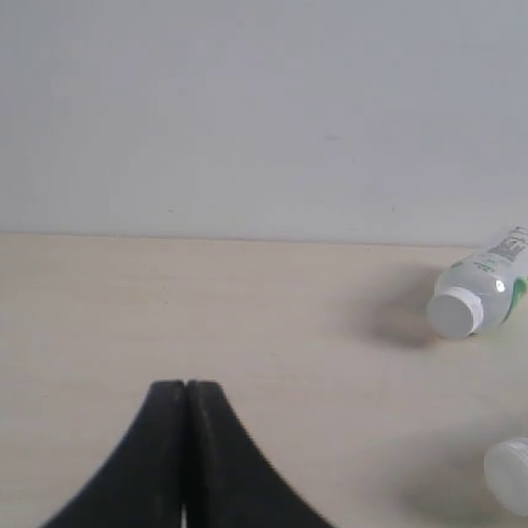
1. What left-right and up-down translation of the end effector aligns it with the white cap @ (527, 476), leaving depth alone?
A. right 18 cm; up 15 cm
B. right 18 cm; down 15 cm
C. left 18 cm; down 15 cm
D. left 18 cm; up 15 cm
B
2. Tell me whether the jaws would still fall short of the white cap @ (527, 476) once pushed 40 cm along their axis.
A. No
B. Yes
A
